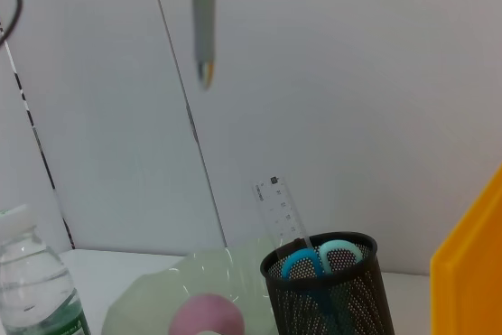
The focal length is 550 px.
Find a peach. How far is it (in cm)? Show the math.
Pixel: (205, 324)
Edge pixels: (169, 325), (240, 314)
Apparent span = sqrt((240 - 169)^2 + (325 - 314)^2) = 72 px
True span: about 6.2 cm
Distance from the camera = focal length * true span / apparent span = 550 * 6.2 / 72 = 47.4 cm
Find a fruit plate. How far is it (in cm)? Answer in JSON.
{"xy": [140, 333], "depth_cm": 50.1}
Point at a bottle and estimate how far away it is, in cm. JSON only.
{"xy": [36, 311], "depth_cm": 42.4}
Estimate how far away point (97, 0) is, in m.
0.74
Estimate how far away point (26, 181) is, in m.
0.96
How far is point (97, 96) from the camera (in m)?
0.82
